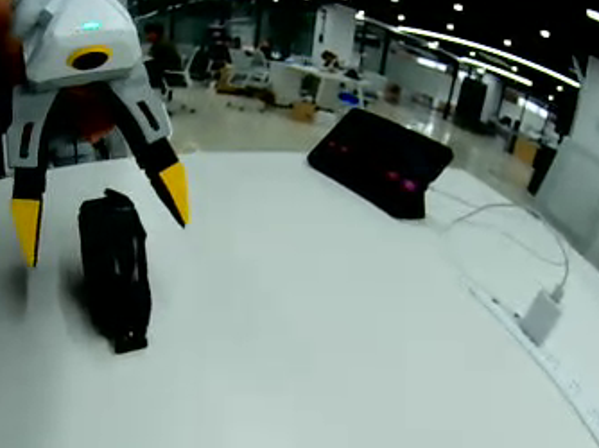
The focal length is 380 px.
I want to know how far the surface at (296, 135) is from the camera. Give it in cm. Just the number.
335.4
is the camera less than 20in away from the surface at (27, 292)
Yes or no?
yes
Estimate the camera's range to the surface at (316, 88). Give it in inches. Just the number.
168.7
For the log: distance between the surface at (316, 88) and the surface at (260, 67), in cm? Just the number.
90.6
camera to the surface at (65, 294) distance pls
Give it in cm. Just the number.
26.1
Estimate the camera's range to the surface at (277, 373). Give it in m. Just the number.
0.242
